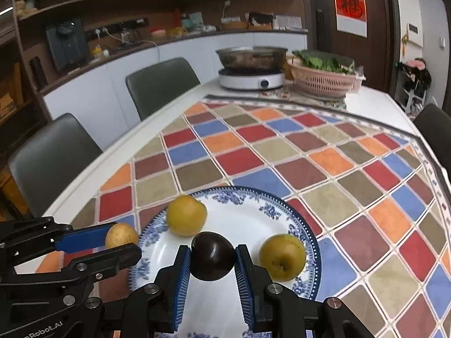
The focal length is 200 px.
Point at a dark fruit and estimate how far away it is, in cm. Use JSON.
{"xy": [212, 260], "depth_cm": 10.7}
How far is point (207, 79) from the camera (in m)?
1.593
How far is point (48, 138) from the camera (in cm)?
57.0
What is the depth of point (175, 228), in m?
0.227
